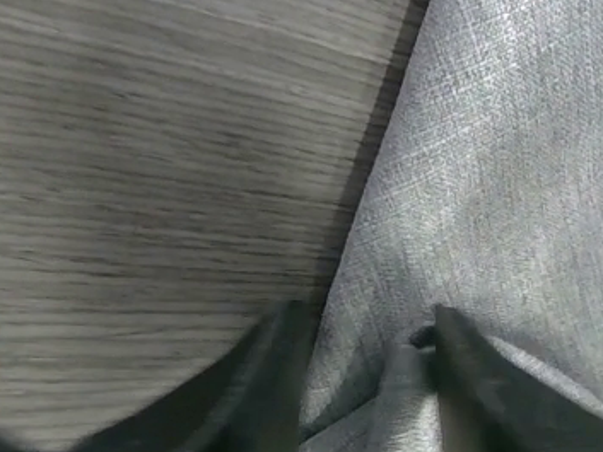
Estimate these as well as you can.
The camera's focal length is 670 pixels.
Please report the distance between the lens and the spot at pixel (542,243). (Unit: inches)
6.7 inches
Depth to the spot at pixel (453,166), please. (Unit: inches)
5.9 inches
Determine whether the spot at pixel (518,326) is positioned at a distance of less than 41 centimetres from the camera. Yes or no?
yes
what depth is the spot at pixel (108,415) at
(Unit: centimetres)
14.4 centimetres
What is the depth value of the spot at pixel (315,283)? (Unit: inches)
6.1 inches
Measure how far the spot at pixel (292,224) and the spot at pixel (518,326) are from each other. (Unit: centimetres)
7.1 centimetres
